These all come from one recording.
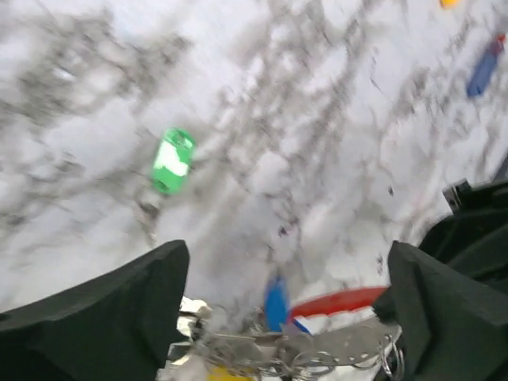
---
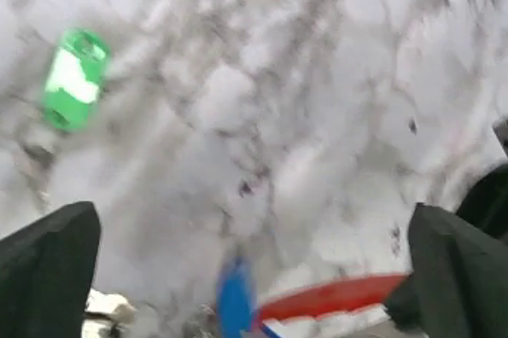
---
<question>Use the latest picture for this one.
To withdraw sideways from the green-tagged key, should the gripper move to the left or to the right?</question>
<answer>Right</answer>
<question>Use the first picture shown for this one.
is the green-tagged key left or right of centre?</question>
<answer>Left</answer>
